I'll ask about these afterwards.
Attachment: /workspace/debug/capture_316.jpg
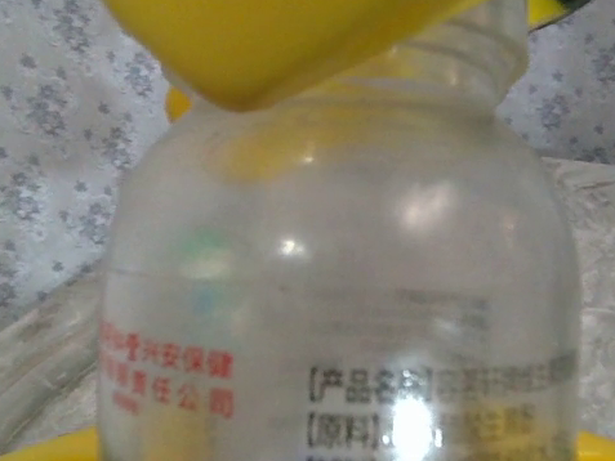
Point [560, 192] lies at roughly 0.55m from the camera.
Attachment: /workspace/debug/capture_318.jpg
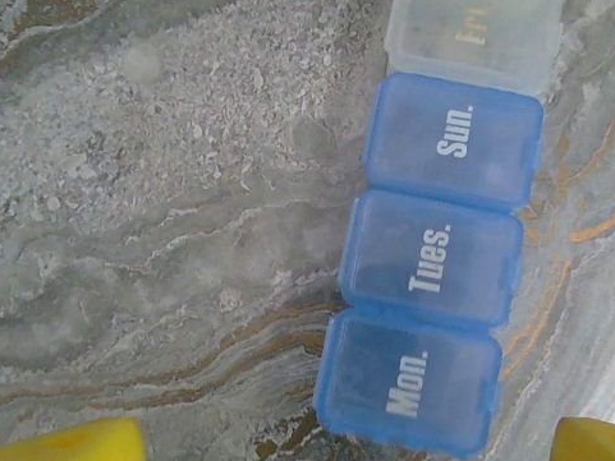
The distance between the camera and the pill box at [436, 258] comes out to 0.11m.
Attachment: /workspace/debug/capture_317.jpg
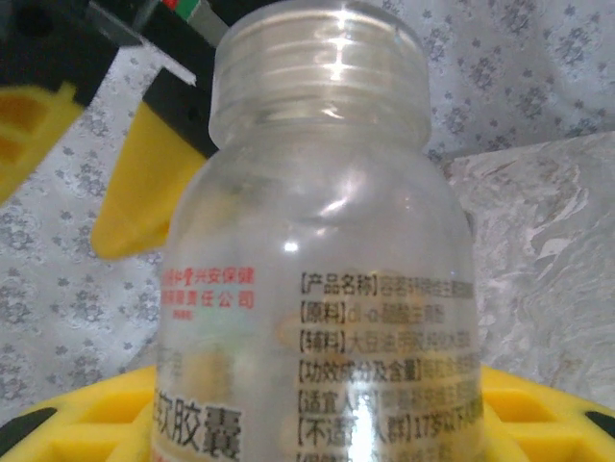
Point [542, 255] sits 0.37m from the camera.
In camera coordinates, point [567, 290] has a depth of 0.33m.
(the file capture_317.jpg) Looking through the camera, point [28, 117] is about 0.08m away.
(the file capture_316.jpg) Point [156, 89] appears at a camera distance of 0.60m.
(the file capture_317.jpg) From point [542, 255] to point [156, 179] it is 0.37m.
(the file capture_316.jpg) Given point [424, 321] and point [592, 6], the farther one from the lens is point [592, 6].
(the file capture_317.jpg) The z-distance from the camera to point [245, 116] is 0.06m.
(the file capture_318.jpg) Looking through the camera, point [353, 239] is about 0.12m away.
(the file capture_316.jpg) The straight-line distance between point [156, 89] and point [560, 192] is 0.47m.
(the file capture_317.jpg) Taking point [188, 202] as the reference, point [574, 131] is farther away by 0.51m.
